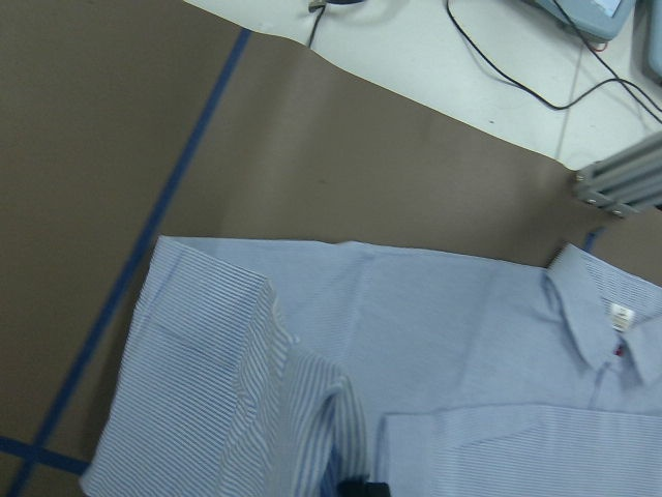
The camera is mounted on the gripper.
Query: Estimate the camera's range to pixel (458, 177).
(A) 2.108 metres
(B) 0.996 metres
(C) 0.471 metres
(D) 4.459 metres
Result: C
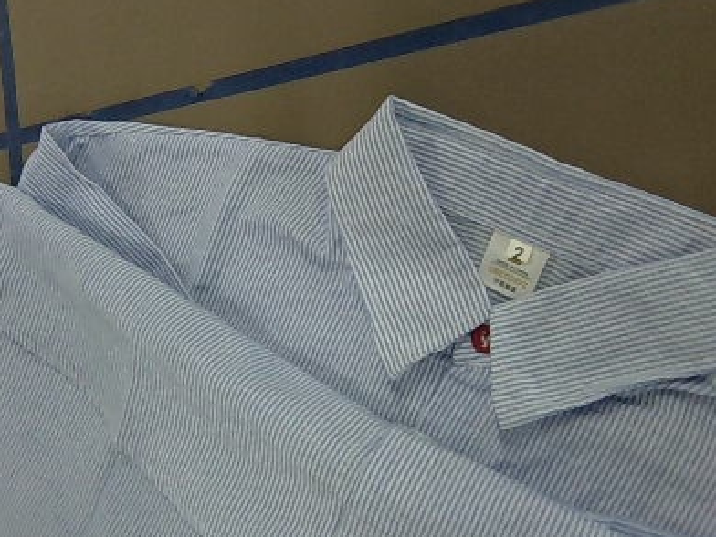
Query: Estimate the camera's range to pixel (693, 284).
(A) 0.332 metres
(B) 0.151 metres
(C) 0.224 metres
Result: A
